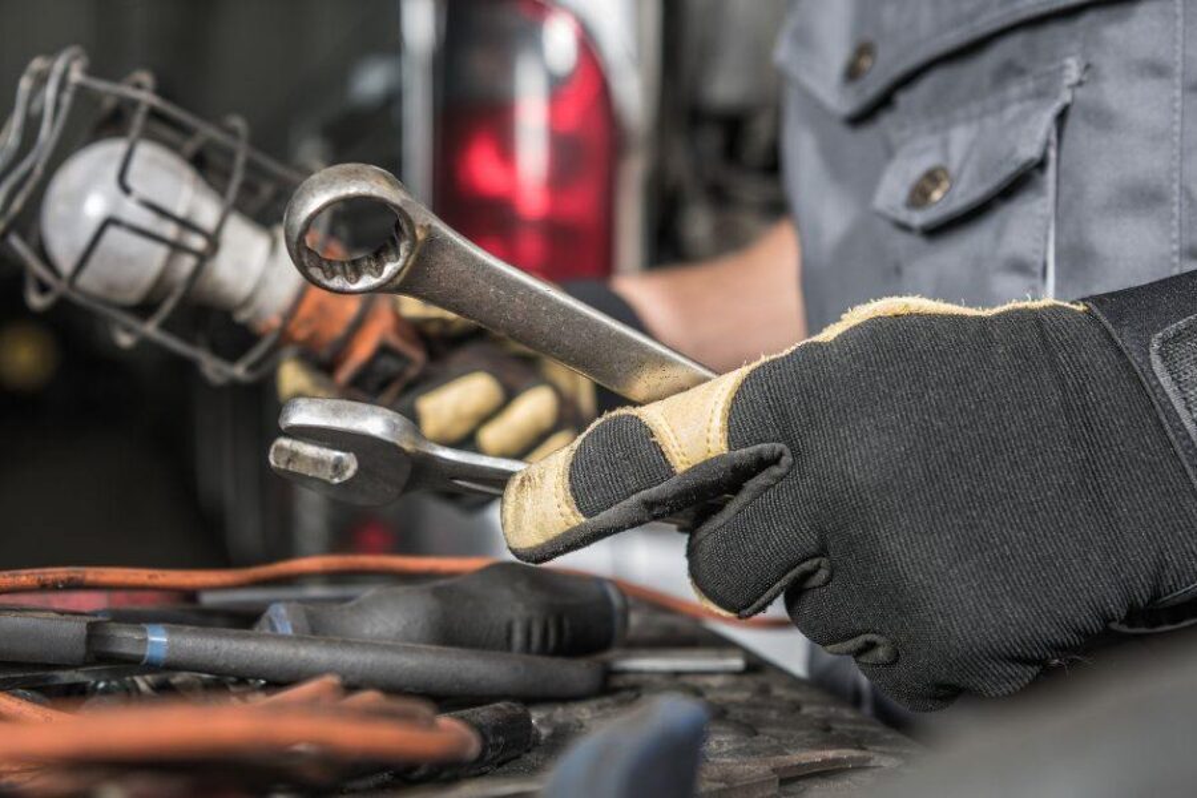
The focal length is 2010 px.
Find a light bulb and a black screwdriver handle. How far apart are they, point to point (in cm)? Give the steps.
Light bulb: pixel (148, 258), depth: about 70.4 cm
Black screwdriver handle: pixel (475, 613), depth: about 59.4 cm
Gap in the image plane: about 16.5 cm
Depth gap = 70.4 - 59.4 = 11.0 cm
Straight-line distance = sqrt(gap in the image plane^2 + depth gap^2) = sqrt(16.5^2 + 11.0^2) = 19.8 cm
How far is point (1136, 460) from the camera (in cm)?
51.5
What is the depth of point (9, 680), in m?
0.53
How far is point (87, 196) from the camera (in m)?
0.69
